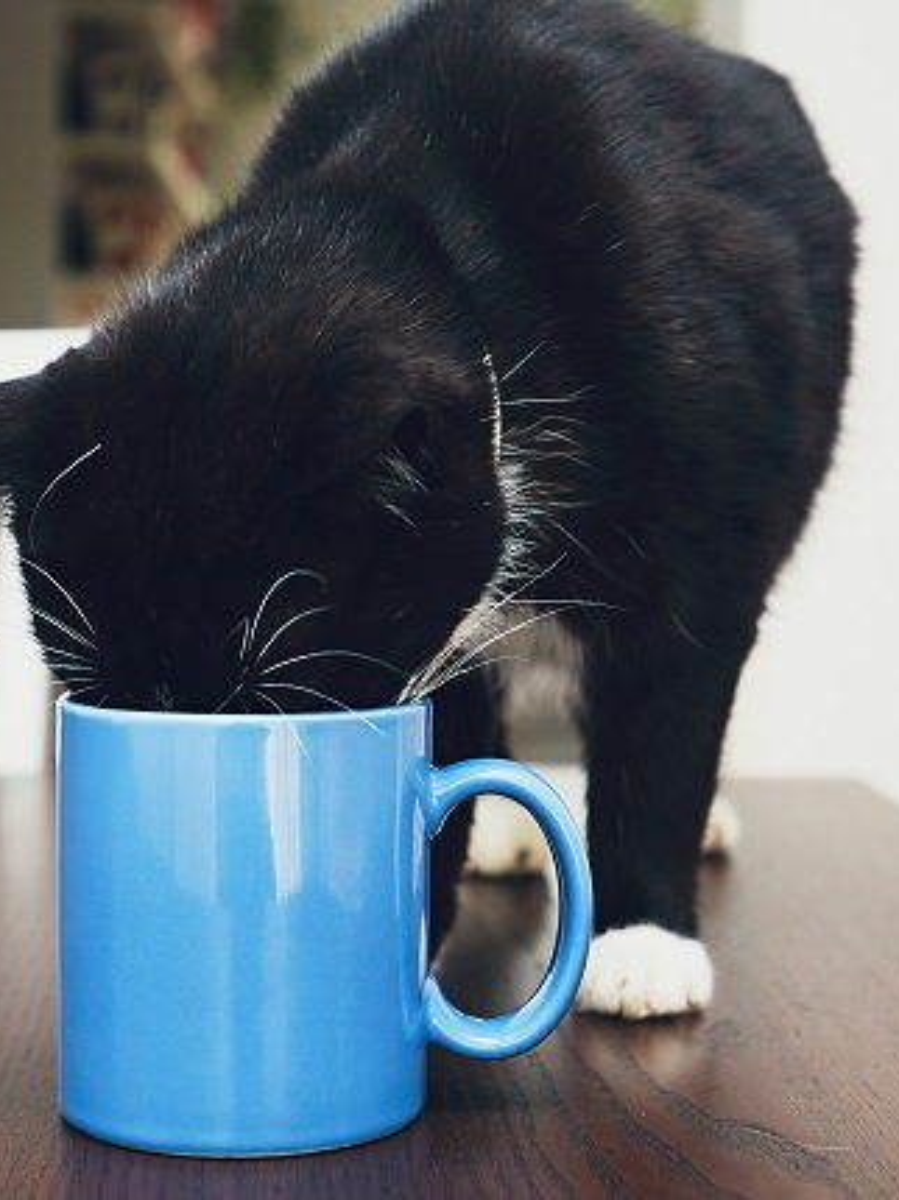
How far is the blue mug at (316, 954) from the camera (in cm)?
44.4
